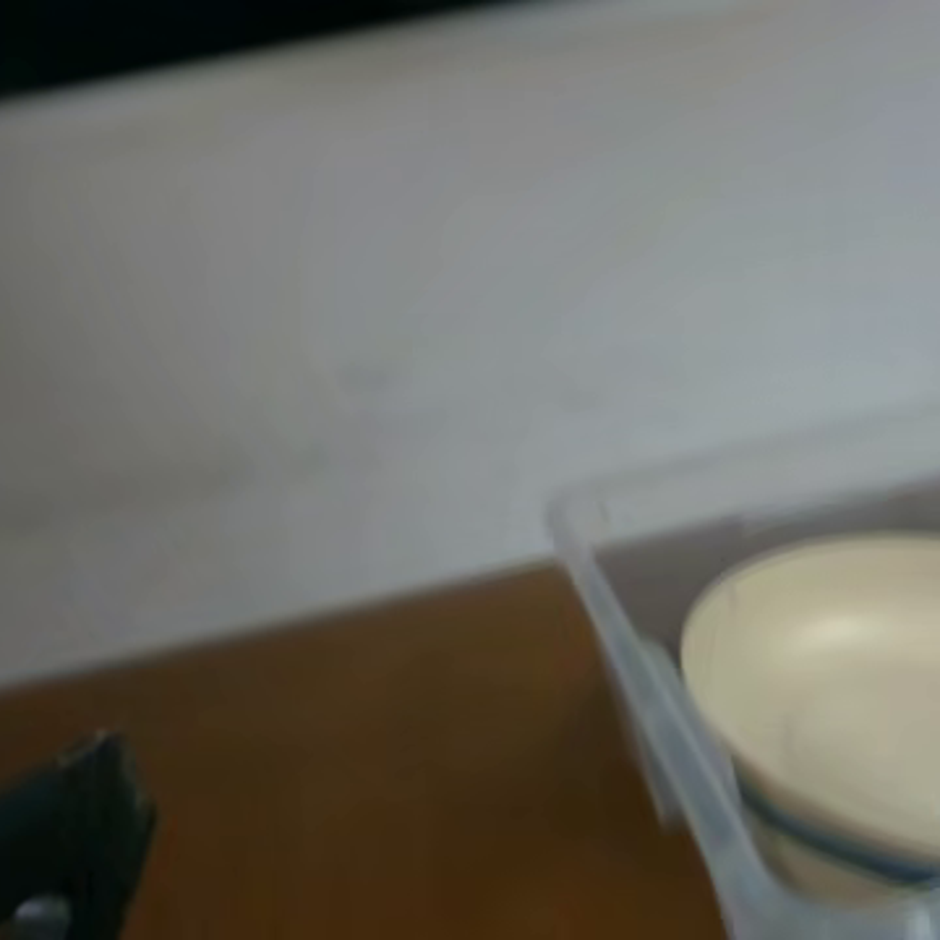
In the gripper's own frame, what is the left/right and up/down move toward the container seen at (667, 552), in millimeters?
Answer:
Right by 54 mm, down by 148 mm
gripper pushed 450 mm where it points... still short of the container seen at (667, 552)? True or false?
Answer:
False
